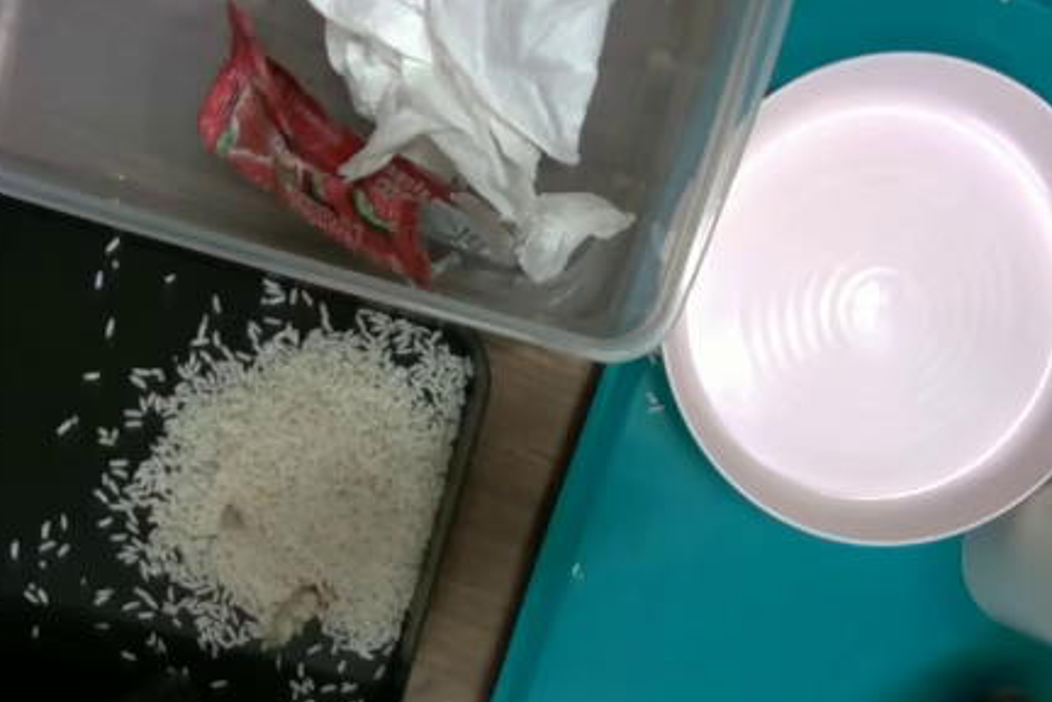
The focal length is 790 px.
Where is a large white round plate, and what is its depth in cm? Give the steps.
Location: (892, 349)
Edges: (819, 535), (1005, 77)
Span in the image = sqrt((1005 - 819)^2 + (535 - 77)^2) = 494 px
True span: about 19.0 cm
Depth = focal length * true span / span in the image = 790 * 19.0 / 494 = 30.4 cm
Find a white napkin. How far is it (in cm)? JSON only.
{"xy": [466, 69], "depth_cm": 24.8}
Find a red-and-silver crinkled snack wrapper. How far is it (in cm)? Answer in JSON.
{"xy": [271, 130], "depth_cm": 24.7}
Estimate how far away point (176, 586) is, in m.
0.313
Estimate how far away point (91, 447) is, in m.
0.304
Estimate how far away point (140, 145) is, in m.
0.293
